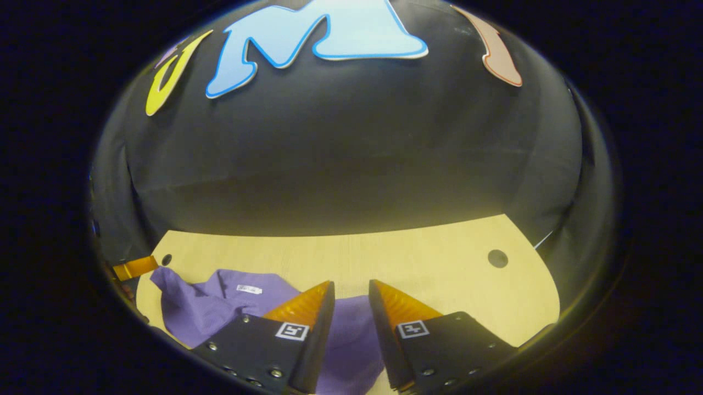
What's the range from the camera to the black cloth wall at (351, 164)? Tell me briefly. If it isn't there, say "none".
27.2 cm.

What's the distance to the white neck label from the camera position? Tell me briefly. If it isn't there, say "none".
The depth is 23.6 cm.

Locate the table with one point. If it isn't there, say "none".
(428, 257)

